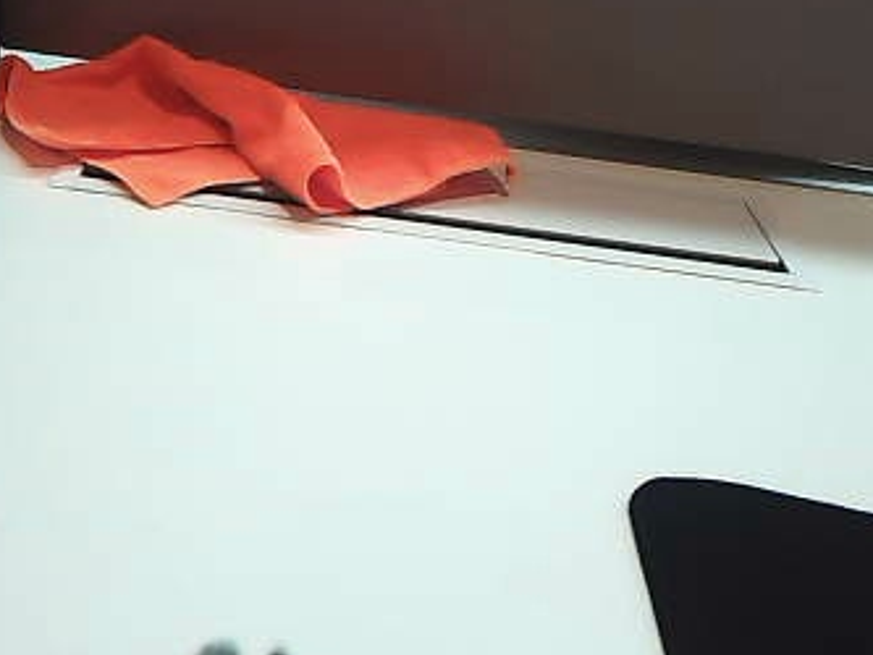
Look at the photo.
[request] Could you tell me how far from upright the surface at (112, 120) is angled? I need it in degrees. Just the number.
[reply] 82
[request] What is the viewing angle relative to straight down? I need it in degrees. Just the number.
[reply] 61
